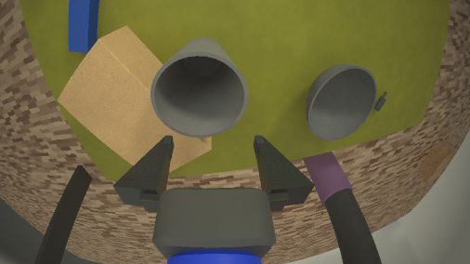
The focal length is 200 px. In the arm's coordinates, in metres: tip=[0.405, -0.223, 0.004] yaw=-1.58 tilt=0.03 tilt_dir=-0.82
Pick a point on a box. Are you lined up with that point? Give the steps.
Box: at (124, 100)
Where the gripper would land: (211, 90)
Gap right in the picture ≈ -0.086 m
Gap up in the picture ≈ 0.027 m (as if seen from straight overhead; perspective puts the point's pixel below the landing spot)
Picture right, in the arm's axes = (cos(yaw), sin(yaw)) = (cos(-1.58), sin(-1.58)) = (-0.009, -1.000)
Picture up, in the arm's axes = (-sin(yaw), cos(yaw)) = (1.000, -0.009)
Move = gap right × picture right + gap up × picture up = -0.086 × (-0.009, -1.000) + 0.027 × (1.000, -0.009) = (0.028, 0.086) m
Target = tip + move = (0.405, -0.223) + (0.028, 0.086) = (0.433, -0.137) m
Distance to move = √(0.028² + 0.086²) = 0.090 m
Lined up (within 0.02 m)? 0.090 ≥ 0.02, so no
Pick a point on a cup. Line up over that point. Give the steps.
Cup: at (200, 90)
Where the gripper would land: (211, 90)
Gap right in the picture ≈ -0.013 m
Gap up in the picture ≈ 0.018 m
Picture right, in the arm's axes = (cos(yaw), sin(yaw)) = (cos(-1.58), sin(-1.58)) = (-0.009, -1.000)
Picture up, in the arm's axes = (-sin(yaw), cos(yaw)) = (1.000, -0.009)
Move = gap right × picture right + gap up × picture up = -0.013 × (-0.009, -1.000) + 0.018 × (1.000, -0.009) = (0.018, 0.013) m
Target = tip + move = (0.405, -0.223) + (0.018, 0.013) = (0.423, -0.210) m
Distance to move = √(0.018² + 0.013²) = 0.022 m
Lined up before the move (within 0.02 m)? 0.022 ≥ 0.02, so no
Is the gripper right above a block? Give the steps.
Block: at (83, 17)
Where the gripper would land: (211, 90)
Gap right in the picture ≈ -0.145 m
Gap up in the picture ≈ 0.111 m
Picture right, in the arm's axes = (cos(yaw), sin(yaw)) = (cos(-1.58), sin(-1.58)) = (-0.009, -1.000)
Picture up, in the arm's axes = (-sin(yaw), cos(yaw)) = (1.000, -0.009)
Move = gap right × picture right + gap up × picture up = -0.145 × (-0.009, -1.000) + 0.111 × (1.000, -0.009) = (0.112, 0.144) m
Target = tip + move = (0.405, -0.223) + (0.112, 0.144) = (0.517, -0.079) m
Distance to move = √(0.112² + 0.144²) = 0.182 m
Lined up (within 0.02 m)? 0.182 ≥ 0.02, so no
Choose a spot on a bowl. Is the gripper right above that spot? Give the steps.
Bowl: at (340, 100)
Where the gripper would land: (211, 90)
Gap right in the picture ≈ 0.194 m
Gap up in the picture ≈ -0.012 m
Picture right, in the arm's axes = (cos(yaw), sin(yaw)) = (cos(-1.58), sin(-1.58)) = (-0.009, -1.000)
Picture up, in the arm's axes = (-sin(yaw), cos(yaw)) = (1.000, -0.009)
Move = gap right × picture right + gap up × picture up = 0.194 × (-0.009, -1.000) + (-0.012) × (1.000, -0.009) = (-0.014, -0.194) m
Target = tip + move = (0.405, -0.223) + (-0.014, -0.194) = (0.391, -0.417) m
Distance to move = √((-0.014)² + (-0.194)²) = 0.195 m
Lined up (within 0.02 m)? 0.195 ≥ 0.02, so no
